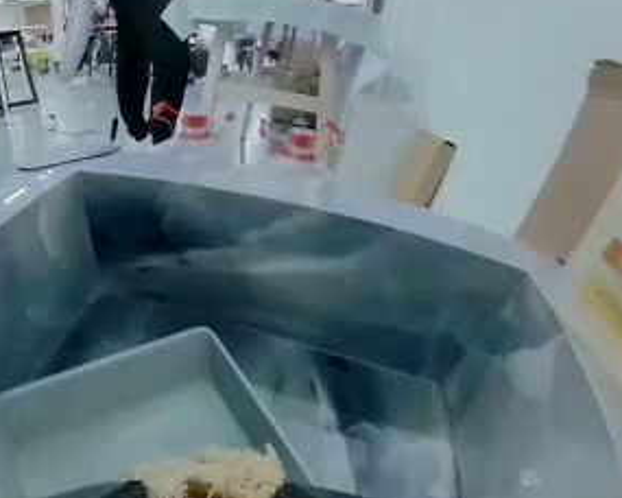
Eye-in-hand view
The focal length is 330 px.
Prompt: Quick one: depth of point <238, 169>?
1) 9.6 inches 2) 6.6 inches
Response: 1

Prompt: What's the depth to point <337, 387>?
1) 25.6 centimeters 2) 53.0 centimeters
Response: 1

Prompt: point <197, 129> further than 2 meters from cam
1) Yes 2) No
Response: 2

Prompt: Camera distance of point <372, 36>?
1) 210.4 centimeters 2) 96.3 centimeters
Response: 2

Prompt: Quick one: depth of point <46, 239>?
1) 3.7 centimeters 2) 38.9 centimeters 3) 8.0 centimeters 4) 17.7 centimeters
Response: 4

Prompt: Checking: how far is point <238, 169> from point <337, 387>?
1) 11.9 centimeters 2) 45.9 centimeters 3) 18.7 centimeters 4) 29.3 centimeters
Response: 3

